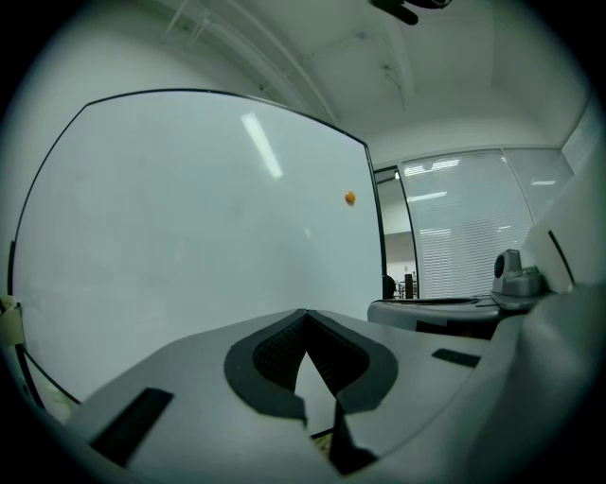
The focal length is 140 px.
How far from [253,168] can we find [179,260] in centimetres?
20.8

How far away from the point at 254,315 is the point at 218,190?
217 mm

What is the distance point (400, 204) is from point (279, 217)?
2082mm

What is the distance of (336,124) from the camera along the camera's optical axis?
5.852 ft

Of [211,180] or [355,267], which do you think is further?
[355,267]

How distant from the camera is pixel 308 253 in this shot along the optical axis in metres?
0.263

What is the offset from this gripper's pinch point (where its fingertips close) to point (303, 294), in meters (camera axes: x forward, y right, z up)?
(0.133, -0.011, -0.041)

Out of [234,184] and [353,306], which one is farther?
[353,306]

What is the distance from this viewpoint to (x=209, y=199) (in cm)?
20.9

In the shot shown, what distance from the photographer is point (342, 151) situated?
379 millimetres

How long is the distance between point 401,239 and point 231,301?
6.733ft

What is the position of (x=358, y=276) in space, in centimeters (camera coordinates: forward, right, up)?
(30.1, 11.8, -7.9)

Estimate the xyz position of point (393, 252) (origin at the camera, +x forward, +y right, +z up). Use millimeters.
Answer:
(1771, 1209, -164)

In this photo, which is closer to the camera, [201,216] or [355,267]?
[201,216]

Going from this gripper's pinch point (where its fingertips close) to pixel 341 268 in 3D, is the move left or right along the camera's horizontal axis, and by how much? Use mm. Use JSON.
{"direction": "right", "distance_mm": 67}

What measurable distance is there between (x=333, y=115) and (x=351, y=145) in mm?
1956

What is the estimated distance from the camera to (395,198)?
5.923ft

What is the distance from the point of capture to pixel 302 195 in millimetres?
286

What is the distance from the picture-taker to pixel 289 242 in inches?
9.95

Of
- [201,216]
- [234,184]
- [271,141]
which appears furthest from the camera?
[271,141]

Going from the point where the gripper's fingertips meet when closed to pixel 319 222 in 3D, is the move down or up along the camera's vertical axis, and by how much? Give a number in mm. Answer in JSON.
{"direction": "up", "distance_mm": 91}

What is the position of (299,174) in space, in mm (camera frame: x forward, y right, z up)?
(295, -12, 146)

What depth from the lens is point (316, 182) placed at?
0.310m

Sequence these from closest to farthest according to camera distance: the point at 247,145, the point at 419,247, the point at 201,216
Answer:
the point at 201,216 → the point at 247,145 → the point at 419,247

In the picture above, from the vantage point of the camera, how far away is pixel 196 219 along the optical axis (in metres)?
0.195

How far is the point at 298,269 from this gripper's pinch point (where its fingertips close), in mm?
140

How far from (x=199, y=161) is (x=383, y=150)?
6.006 ft
